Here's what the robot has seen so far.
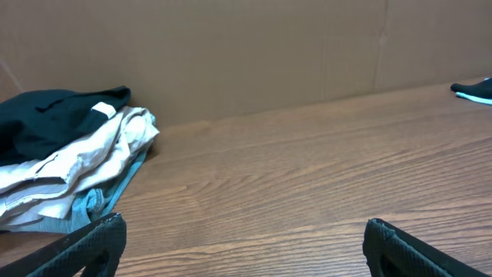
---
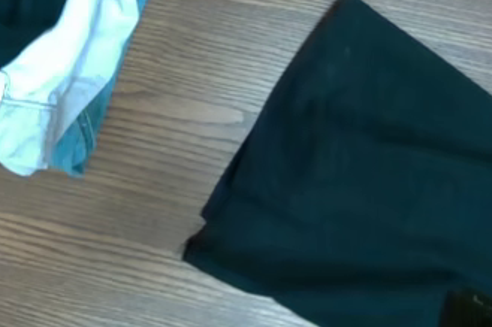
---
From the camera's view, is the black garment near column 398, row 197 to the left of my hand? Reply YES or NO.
NO
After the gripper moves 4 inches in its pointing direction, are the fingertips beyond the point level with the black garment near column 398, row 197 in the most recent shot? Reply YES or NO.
NO
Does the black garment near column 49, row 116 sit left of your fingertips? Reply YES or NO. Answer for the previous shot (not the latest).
YES
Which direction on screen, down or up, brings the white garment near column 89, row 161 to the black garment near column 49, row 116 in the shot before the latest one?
Up
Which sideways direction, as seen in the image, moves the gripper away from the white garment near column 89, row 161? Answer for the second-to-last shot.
Right
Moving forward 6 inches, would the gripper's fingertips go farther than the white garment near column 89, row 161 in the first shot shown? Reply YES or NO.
NO
